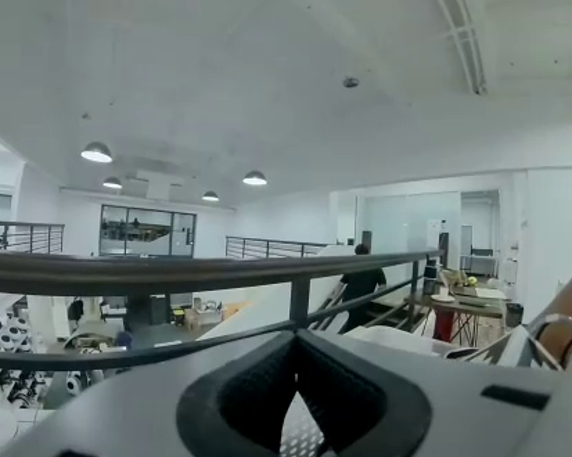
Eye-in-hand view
(1) How far back from the lens is point (413, 82), in centimeters? Number only.
Solution: 250
(2) distance camera the black railing located at (119, 273)
Use centimeters. Number only.
Solution: 37
(3) What depth does the camera see point (108, 195) at, in centimeters? Number only.
Solution: 500
